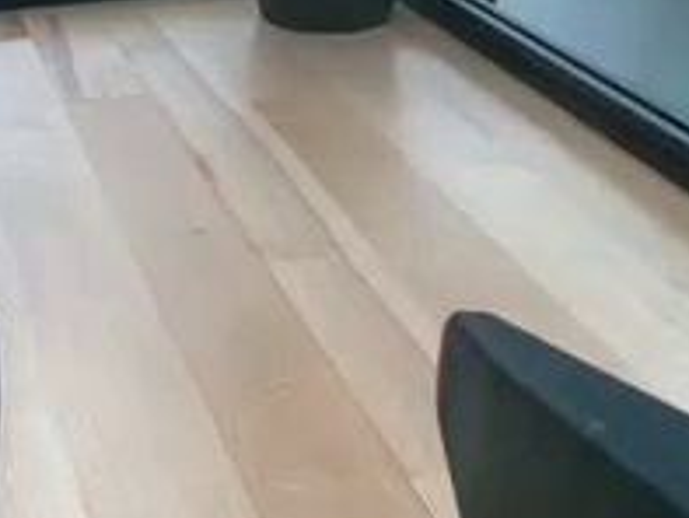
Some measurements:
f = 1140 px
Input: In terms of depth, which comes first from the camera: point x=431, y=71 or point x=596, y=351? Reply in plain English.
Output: Should be point x=596, y=351.
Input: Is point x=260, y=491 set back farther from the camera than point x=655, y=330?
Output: no
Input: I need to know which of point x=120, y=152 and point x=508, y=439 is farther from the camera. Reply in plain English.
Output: Point x=120, y=152, it's more distant.
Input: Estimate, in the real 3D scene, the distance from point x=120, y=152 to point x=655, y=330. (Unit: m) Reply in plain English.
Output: Best guess: 0.253 m.
